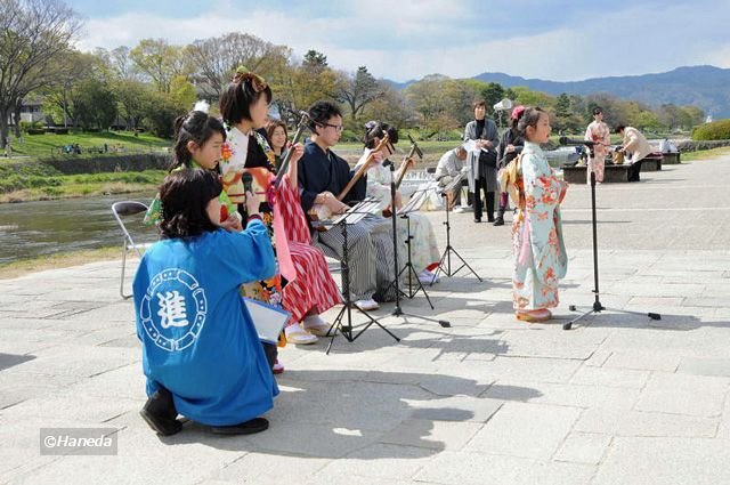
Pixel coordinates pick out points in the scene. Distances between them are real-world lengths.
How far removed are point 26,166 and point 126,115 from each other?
29.1 metres

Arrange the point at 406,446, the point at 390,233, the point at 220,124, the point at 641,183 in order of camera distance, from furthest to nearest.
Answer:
the point at 641,183, the point at 390,233, the point at 220,124, the point at 406,446

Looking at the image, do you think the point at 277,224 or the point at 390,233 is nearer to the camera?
the point at 277,224

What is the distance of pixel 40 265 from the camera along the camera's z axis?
10758 millimetres

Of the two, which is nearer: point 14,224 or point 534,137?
point 534,137

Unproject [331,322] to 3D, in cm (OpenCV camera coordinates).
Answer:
(-27, 64, 629)

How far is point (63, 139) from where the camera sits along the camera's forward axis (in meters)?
58.7

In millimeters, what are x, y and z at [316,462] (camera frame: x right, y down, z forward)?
(-209, 950, 3404)

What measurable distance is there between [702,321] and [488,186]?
6.99 m

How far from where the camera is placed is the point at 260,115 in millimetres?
4844

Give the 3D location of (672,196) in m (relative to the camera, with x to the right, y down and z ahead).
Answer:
(5.92, -0.88, 15.20)

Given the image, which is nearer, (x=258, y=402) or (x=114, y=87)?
(x=258, y=402)

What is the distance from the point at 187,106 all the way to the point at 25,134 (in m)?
13.5

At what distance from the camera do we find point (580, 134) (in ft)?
248

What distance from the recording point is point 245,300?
419 centimetres

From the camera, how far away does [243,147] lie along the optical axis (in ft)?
15.9

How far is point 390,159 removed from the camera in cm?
791

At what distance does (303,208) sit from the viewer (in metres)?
6.20

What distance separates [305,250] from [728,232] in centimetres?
697

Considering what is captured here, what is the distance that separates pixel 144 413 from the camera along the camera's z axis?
387cm

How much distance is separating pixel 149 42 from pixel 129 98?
1079 cm

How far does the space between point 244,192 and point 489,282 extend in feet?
12.2

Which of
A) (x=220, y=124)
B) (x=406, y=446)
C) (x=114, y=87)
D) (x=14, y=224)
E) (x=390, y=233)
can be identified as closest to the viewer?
(x=406, y=446)
